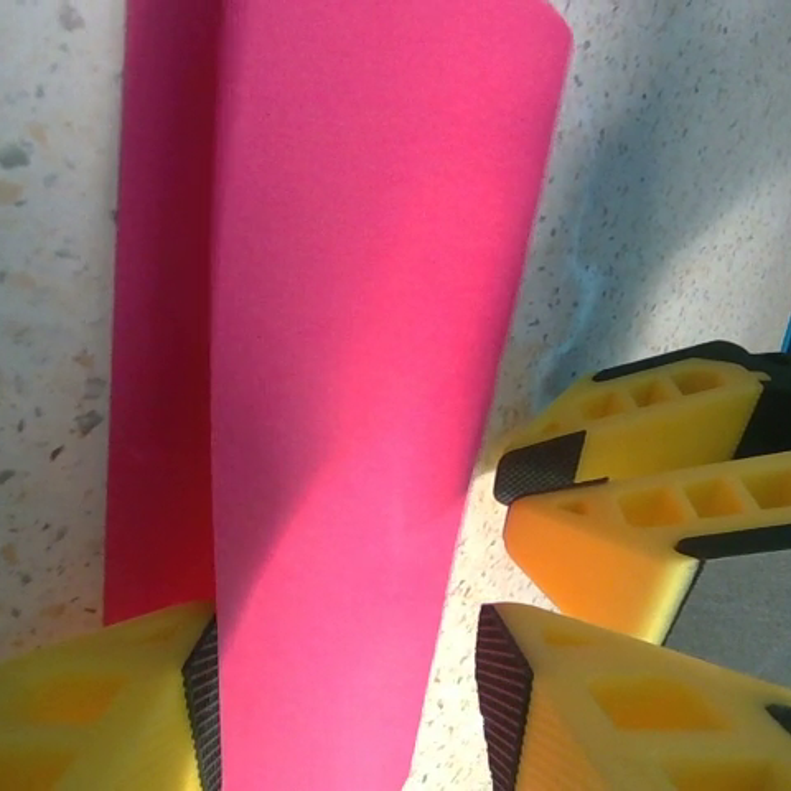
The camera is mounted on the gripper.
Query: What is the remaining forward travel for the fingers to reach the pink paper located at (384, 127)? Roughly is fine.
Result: 4cm
